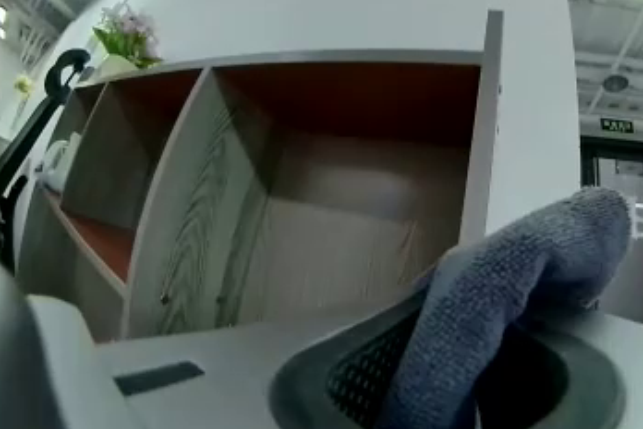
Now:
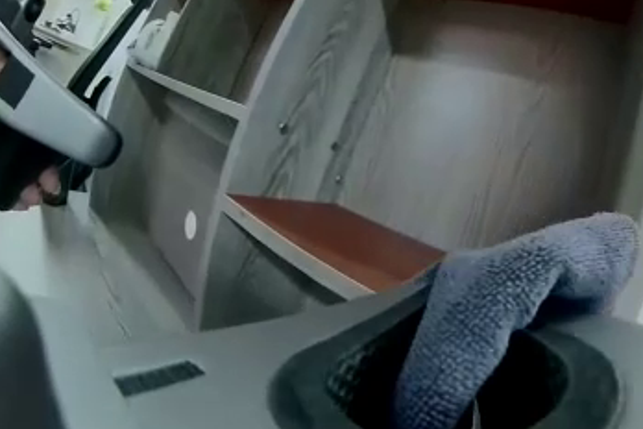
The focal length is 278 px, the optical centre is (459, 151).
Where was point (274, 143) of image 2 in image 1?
[158, 314]
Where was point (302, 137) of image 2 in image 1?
[184, 302]
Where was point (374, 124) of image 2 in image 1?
[257, 270]
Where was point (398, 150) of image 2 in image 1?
[281, 298]
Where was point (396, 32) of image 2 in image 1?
[267, 175]
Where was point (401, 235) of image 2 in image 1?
hidden
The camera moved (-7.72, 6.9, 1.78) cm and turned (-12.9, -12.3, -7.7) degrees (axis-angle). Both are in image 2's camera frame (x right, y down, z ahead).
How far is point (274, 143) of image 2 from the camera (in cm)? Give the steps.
Match in image 1: (158, 314)
Lens distortion: too large to triangulate
Depth by eye ≈ 19.9 cm
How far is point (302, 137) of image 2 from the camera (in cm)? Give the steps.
Match in image 1: (184, 302)
Lens distortion: too large to triangulate
Depth by eye ≈ 22.6 cm
